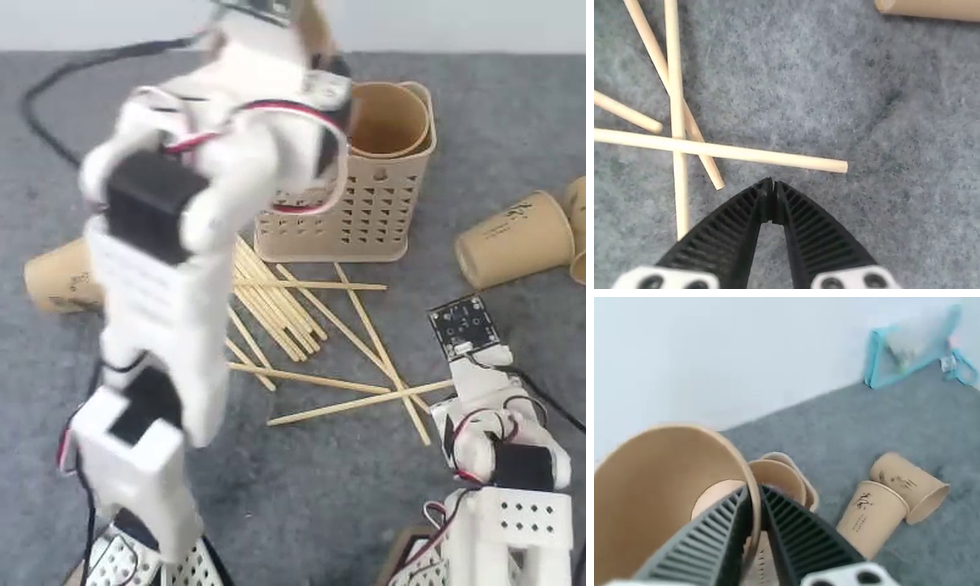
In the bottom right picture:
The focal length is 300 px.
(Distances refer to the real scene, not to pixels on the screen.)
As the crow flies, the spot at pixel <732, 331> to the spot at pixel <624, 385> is one hundred sixty-nine millimetres.
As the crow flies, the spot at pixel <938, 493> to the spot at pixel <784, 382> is three hundred seventeen millimetres.
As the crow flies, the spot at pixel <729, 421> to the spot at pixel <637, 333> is two hundred twenty millimetres.
